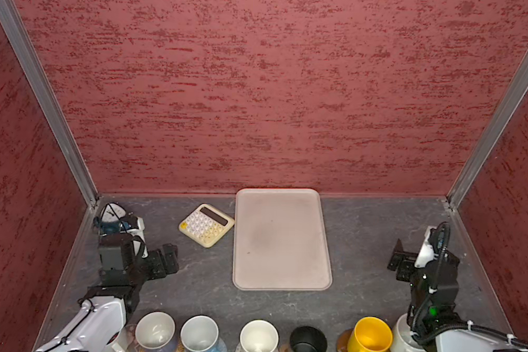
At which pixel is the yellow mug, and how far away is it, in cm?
(369, 340), 90.0 cm
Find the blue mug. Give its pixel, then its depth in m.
(199, 334), 0.887 m
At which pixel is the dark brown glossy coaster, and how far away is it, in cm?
(341, 346), 91.5 cm
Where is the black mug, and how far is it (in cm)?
(307, 344), 90.1 cm
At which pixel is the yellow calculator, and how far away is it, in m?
(206, 224), 1.141 m
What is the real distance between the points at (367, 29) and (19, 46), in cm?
79.8
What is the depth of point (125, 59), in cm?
91.6
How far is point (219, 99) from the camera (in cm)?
99.7
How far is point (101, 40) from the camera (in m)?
0.887
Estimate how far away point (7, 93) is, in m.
0.860
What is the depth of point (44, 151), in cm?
101.7
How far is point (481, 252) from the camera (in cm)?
114.2
